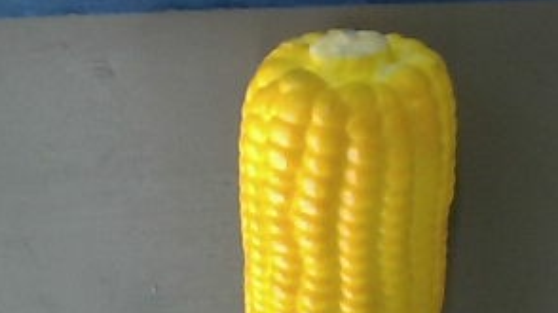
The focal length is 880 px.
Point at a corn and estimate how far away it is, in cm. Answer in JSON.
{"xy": [346, 139], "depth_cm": 18.0}
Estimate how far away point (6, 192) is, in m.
0.23
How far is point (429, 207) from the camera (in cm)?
19.4
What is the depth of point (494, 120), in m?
0.23
